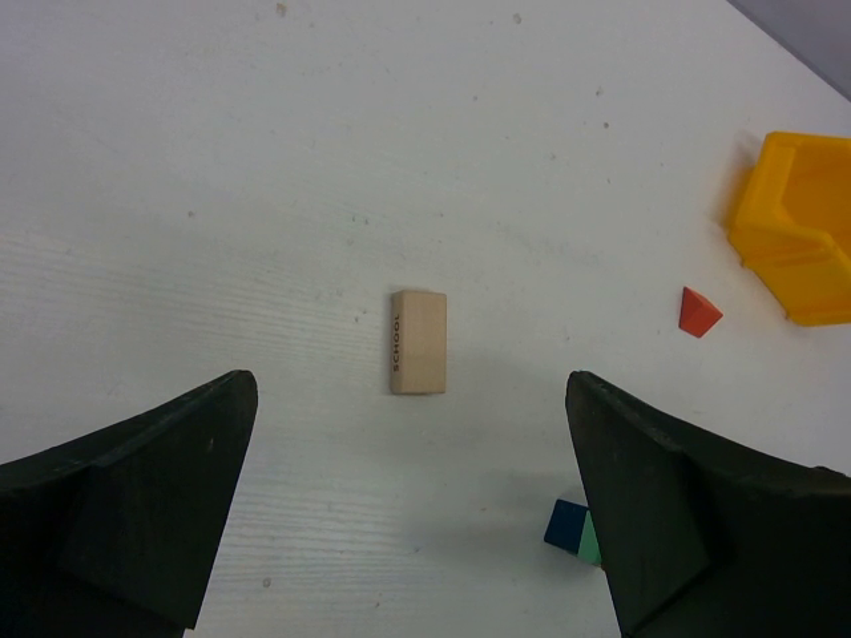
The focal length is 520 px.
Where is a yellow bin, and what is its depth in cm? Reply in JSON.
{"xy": [802, 192], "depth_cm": 52.0}
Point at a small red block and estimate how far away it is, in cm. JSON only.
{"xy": [698, 315], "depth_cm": 44.0}
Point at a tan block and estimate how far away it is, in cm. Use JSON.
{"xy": [418, 346], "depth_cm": 29.9}
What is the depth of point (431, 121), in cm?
33.6
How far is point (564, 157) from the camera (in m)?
0.39
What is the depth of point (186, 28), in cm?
26.6
